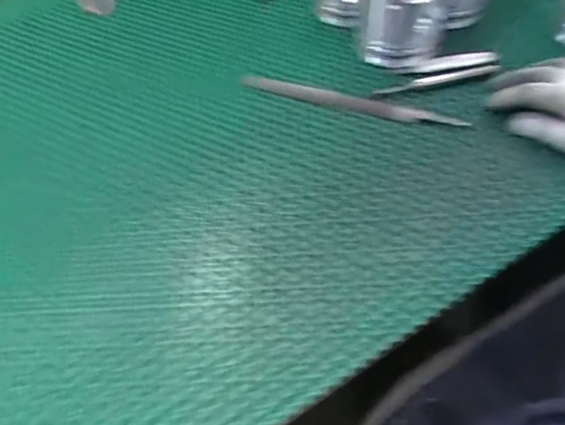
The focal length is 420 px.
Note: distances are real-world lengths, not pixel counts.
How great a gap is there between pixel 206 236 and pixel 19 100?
30.6cm

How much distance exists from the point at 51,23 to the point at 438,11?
0.50 m

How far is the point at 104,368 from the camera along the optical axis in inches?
13.02

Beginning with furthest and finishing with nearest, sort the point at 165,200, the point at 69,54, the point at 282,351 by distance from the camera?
the point at 69,54 > the point at 165,200 > the point at 282,351

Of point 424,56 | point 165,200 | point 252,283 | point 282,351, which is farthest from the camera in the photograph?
point 424,56

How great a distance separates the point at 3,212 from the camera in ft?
1.37

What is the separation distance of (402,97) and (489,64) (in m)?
0.10

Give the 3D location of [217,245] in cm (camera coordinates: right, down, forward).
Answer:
(-5.9, 3.0, 37.8)

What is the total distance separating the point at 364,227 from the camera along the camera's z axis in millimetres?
378

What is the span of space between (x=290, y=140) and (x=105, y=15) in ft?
1.13

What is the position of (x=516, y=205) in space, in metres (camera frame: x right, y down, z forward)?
(0.211, -0.006, 0.376)

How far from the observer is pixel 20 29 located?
574 millimetres

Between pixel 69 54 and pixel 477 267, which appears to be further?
pixel 69 54

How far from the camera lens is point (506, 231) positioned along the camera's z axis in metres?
0.36

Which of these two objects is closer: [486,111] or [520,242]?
[520,242]

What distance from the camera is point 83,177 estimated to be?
429 millimetres

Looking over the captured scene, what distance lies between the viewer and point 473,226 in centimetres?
37.0

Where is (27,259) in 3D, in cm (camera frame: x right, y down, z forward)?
(-23.5, 4.4, 38.5)

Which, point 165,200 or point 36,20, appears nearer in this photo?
point 165,200

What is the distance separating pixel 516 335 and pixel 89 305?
479mm

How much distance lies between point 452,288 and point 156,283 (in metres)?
0.25

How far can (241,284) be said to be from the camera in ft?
1.18

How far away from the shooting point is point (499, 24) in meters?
0.63
